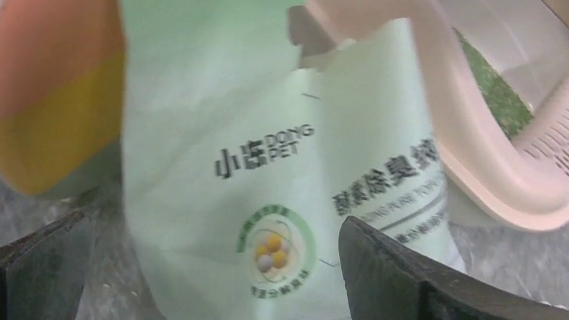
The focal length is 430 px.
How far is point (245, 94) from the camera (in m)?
0.191
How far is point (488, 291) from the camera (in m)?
0.085
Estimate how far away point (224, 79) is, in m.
0.181
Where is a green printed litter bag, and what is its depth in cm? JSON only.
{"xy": [238, 179], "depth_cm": 19.2}
